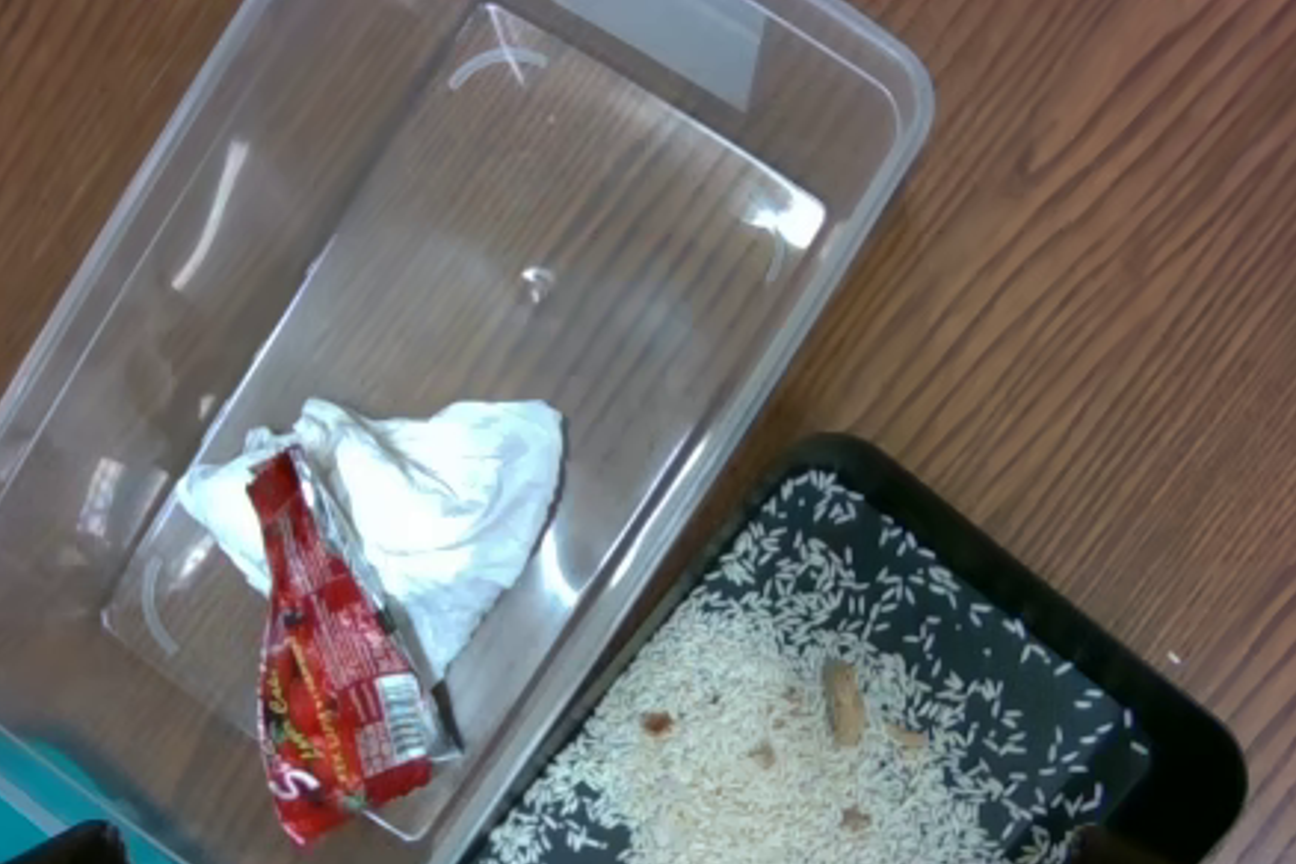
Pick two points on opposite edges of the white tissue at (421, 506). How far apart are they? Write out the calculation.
Physical span ≈ 11.3 cm
Edge pixels: (257, 429), (527, 557)
Span in the image = √((527 - 257)² + (557 - 429)²) = 299 px
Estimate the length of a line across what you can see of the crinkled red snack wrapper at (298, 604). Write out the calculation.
Physical span ≈ 12.4 cm
Edge pixels: (254, 484), (373, 805)
Span in the image = √((373 - 254)² + (805 - 484)²) = 342 px
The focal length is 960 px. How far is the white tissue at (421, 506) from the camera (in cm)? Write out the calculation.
Distance from the camera = focal length × physical span / span in the image = 960 × 11.3 / 299 = 36.3 cm
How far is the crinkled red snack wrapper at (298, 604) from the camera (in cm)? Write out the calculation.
Distance from the camera = focal length × physical span / span in the image = 960 × 12.4 / 342 = 34.8 cm
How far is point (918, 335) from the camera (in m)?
0.35
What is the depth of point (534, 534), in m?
0.35
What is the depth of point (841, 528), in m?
0.35
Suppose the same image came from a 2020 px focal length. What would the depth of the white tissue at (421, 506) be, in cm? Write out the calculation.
Distance from the camera = focal length × physical span / span in the image = 2020 × 11.3 / 299 = 76.3 cm
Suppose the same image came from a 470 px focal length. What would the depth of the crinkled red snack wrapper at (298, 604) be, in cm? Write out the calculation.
Distance from the camera = focal length × physical span / span in the image = 470 × 12.4 / 342 = 17.0 cm
